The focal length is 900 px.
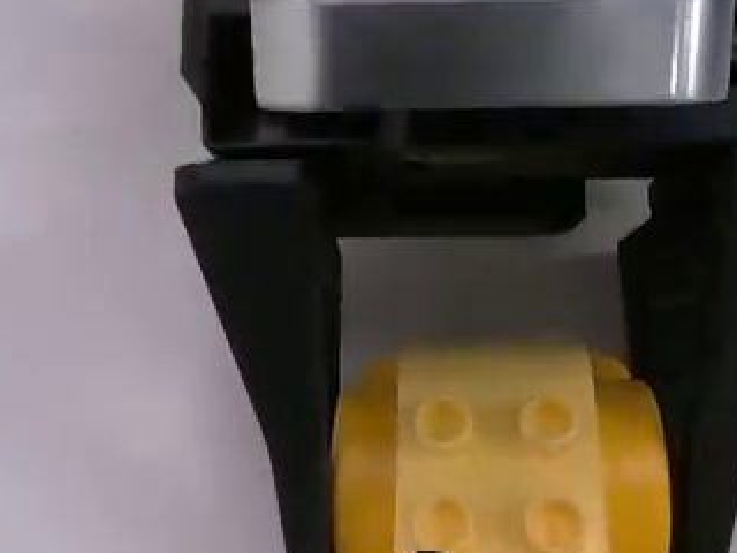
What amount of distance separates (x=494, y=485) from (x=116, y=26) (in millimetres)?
194

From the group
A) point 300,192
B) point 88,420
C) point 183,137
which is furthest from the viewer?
point 183,137

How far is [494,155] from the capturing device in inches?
5.41

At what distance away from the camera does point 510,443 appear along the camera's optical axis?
0.462 ft

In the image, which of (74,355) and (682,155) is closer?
(682,155)

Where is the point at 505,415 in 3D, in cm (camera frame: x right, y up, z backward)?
(2.2, -2.2, -14.4)

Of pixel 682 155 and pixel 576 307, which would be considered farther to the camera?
pixel 576 307

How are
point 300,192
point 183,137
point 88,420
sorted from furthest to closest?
point 183,137 → point 88,420 → point 300,192

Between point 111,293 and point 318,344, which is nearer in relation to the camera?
point 318,344

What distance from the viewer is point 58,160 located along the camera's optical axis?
0.242 meters

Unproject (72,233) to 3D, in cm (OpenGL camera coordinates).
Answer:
(-7.4, 1.1, -22.7)

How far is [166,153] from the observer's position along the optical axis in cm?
23.9

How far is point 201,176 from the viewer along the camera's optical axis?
0.430ft

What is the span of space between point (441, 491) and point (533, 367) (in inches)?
1.05

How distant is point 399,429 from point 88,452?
8.2cm

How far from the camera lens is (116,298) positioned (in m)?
0.215

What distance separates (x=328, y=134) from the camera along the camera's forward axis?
0.137 m

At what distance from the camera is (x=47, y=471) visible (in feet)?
0.629

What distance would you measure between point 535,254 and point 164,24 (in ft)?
0.443

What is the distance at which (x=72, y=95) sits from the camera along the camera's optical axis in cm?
25.5

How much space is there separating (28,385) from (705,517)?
14.5cm

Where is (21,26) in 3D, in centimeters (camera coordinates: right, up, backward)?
(-10.5, 7.6, -27.5)

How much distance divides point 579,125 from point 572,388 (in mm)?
43
